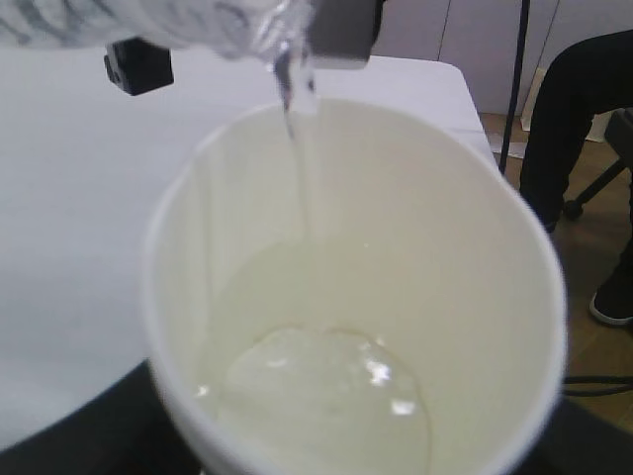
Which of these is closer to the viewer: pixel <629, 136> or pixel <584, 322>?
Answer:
pixel <629, 136>
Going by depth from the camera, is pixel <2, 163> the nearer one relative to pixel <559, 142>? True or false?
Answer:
true
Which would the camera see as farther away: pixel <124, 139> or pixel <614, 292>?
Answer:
pixel <614, 292>
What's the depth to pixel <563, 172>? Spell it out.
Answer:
four feet
